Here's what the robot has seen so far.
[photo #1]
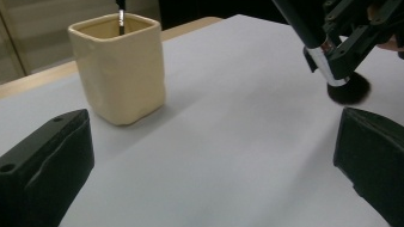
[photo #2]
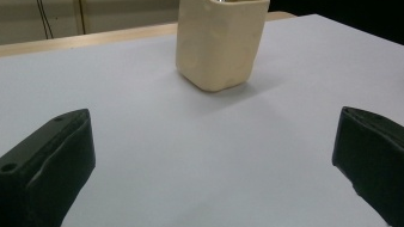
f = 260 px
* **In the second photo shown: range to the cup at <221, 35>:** 26.6 cm
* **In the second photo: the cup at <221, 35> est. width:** 9.5 cm
